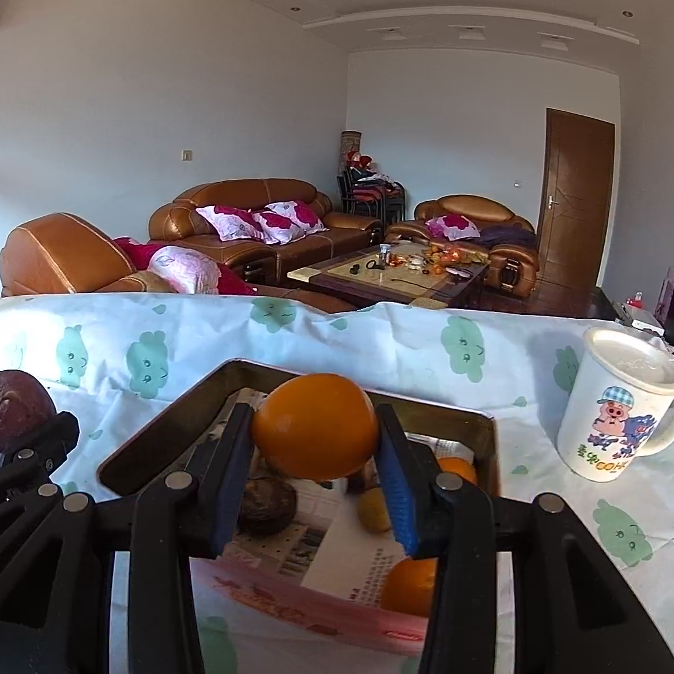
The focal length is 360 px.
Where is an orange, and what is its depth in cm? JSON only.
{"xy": [317, 428], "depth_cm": 9.8}
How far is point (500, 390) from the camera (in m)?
0.28
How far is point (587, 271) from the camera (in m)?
3.25
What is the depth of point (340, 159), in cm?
431.0
